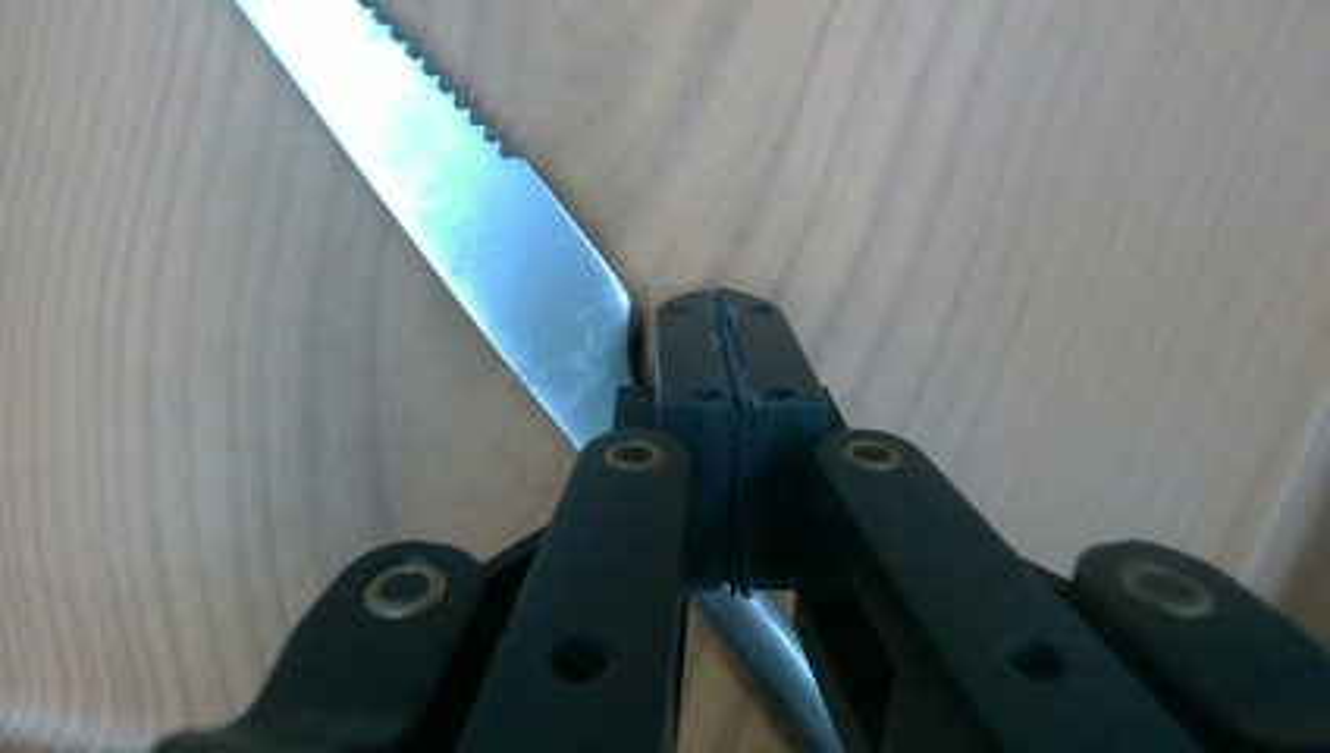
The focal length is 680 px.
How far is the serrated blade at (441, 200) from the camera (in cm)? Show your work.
Physical size ≈ 1.8 cm
Edge pixels: (406, 228), (500, 155)
Size in pixels = √((500 − 406)² + (228 − 155)²) = 119 px
Depth = focal length × physical size / size in pixels = 680 × 1.8 / 119 = 10.3 cm
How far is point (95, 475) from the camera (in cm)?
11.0
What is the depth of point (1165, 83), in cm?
10.1
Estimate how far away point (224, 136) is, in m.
0.100
